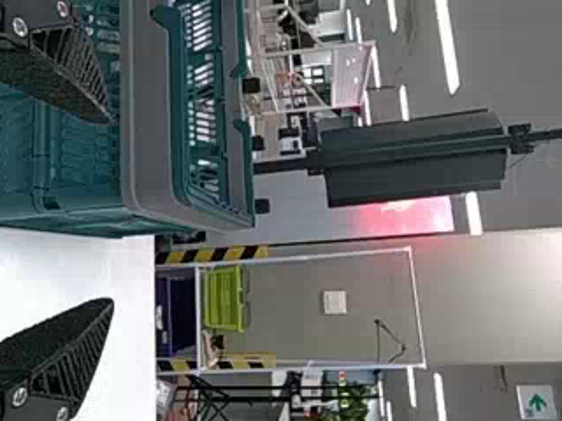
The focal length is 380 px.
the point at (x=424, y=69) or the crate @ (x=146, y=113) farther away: the point at (x=424, y=69)
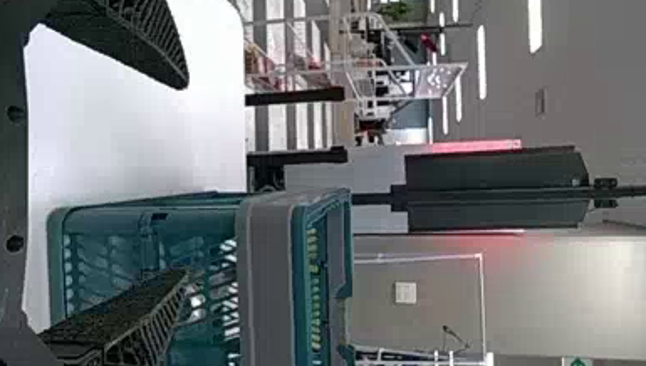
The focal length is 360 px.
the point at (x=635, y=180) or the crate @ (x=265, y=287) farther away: the point at (x=635, y=180)
